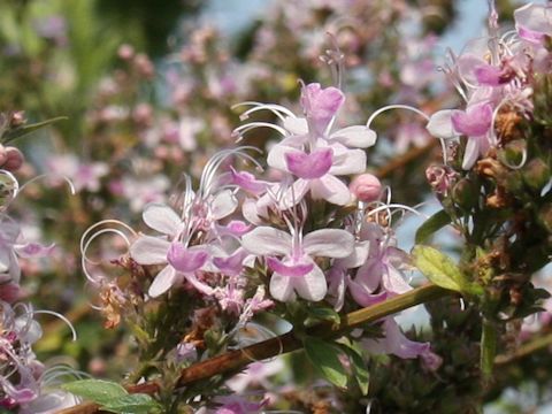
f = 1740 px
Distance of the flower petal at pixel column 329, row 243 from the lens? -> 25.4 cm
quick q: the leaf pair at pixel column 443, row 270 under 60 cm from the cam? -> yes
camera-to-long white stamen at pixel column 395, row 107 minus camera-to-pink flower at pixel column 298, row 259? -> 4.9 cm
